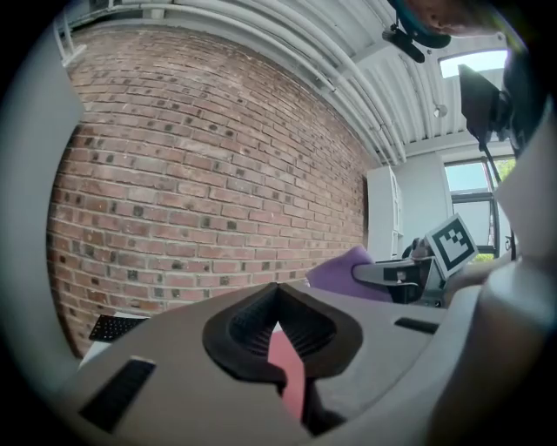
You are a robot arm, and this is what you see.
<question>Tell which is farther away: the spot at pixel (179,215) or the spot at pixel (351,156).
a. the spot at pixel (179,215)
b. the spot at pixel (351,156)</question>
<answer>b. the spot at pixel (351,156)</answer>
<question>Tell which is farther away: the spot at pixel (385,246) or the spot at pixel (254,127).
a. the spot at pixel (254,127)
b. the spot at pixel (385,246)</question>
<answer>b. the spot at pixel (385,246)</answer>
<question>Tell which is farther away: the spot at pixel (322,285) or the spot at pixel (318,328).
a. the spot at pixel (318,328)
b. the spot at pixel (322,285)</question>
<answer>b. the spot at pixel (322,285)</answer>
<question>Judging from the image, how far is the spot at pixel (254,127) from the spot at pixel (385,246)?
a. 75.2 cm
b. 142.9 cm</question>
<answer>b. 142.9 cm</answer>
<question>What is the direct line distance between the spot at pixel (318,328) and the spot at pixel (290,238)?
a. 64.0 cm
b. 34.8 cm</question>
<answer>a. 64.0 cm</answer>
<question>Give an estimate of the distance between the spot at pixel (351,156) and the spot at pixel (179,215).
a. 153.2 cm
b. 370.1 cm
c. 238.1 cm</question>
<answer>a. 153.2 cm</answer>
